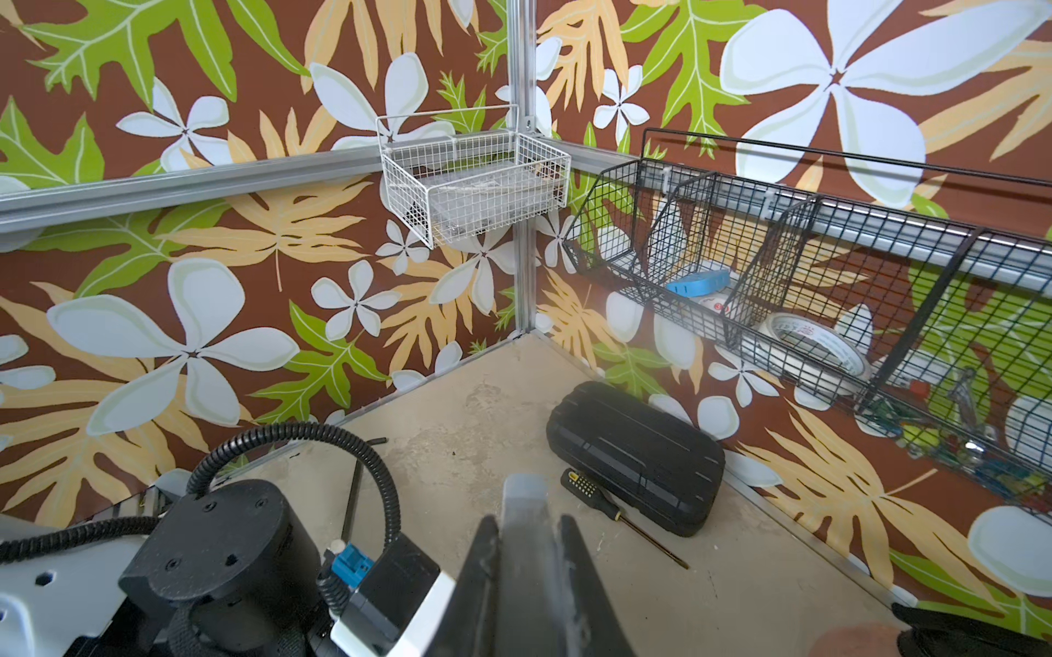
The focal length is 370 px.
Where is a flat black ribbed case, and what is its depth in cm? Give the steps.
Pixel: (634, 455)
Edges: (613, 493), (659, 410)
Size in pixels = √((659 - 613)² + (493 - 410)²) = 95 px
Physical size ≈ 14.3 cm
Depth = focal length · physical size / size in pixels = 370 · 14.3 / 95 = 55.7 cm
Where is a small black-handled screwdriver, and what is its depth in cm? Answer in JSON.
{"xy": [621, 511], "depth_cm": 53.0}
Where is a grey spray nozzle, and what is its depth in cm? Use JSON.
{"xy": [524, 511], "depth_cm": 9.1}
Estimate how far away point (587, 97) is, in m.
0.580
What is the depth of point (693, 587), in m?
0.457
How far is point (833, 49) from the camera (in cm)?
34.3
